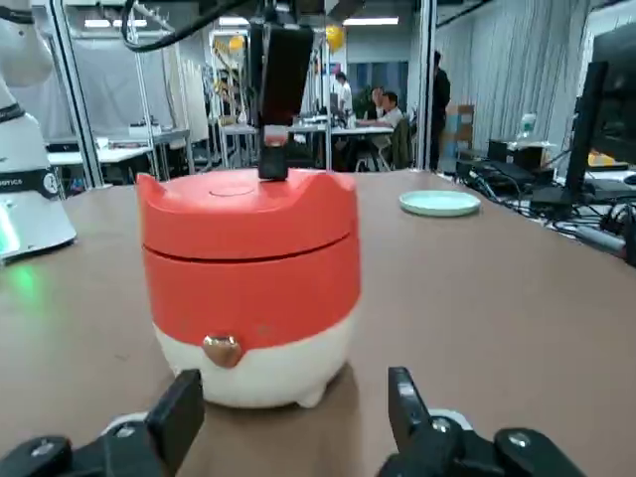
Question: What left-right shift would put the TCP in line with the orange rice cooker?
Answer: 3.4cm to the left.

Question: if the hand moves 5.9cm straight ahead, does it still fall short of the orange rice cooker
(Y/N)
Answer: Y

